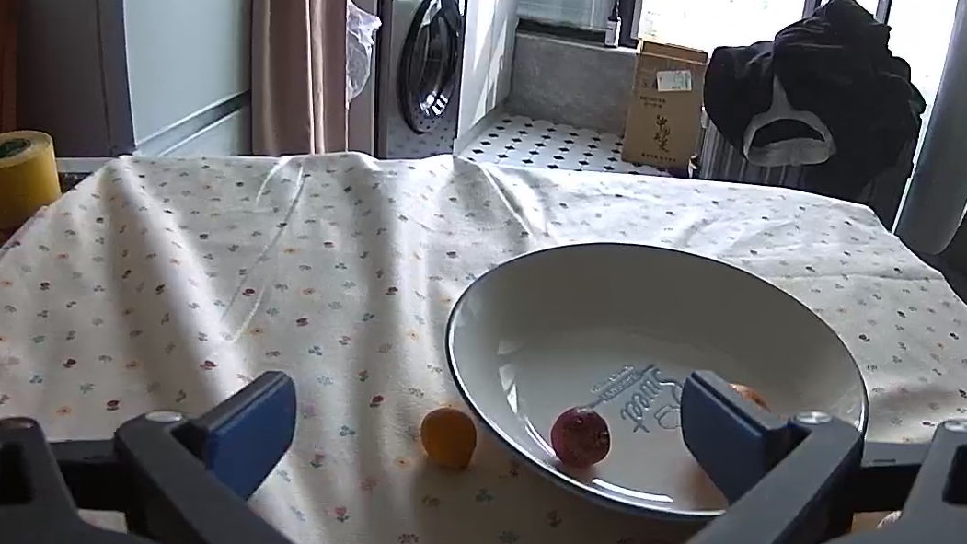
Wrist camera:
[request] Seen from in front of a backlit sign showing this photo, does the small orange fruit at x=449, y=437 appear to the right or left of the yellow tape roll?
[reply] Right.
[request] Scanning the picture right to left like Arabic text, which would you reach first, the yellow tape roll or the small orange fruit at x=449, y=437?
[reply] The small orange fruit.
